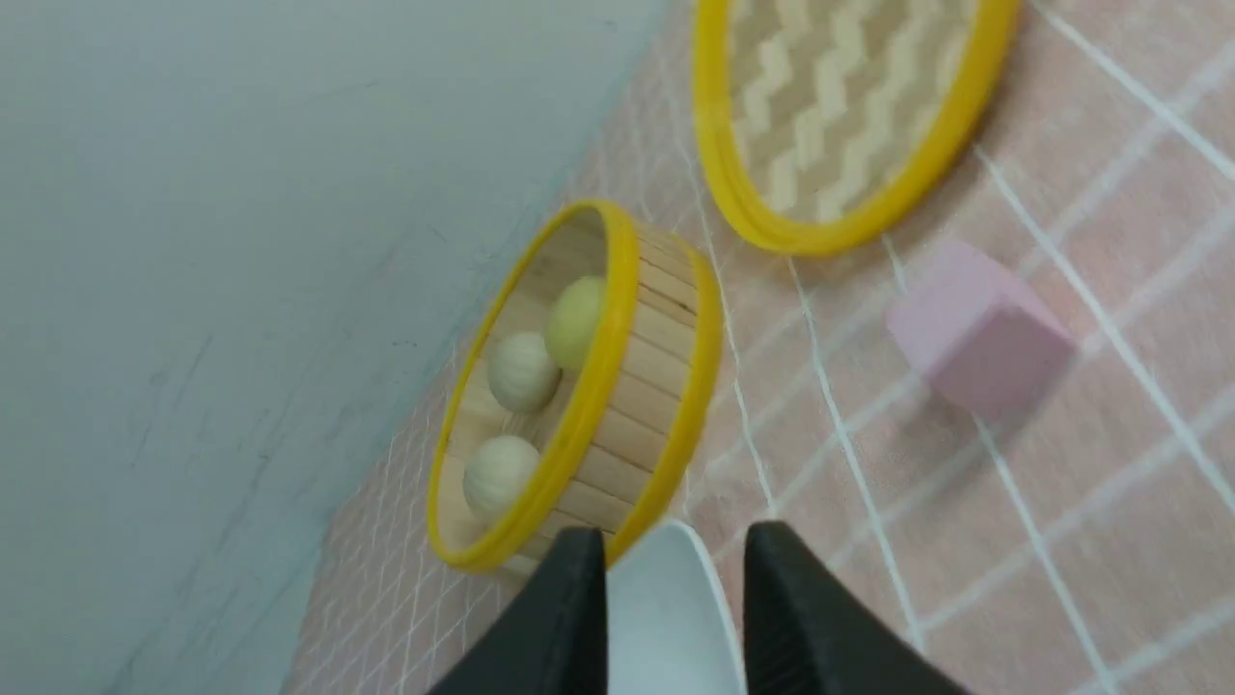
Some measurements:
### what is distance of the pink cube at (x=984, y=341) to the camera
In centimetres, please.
25.5 centimetres

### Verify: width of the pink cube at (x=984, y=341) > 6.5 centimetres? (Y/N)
N

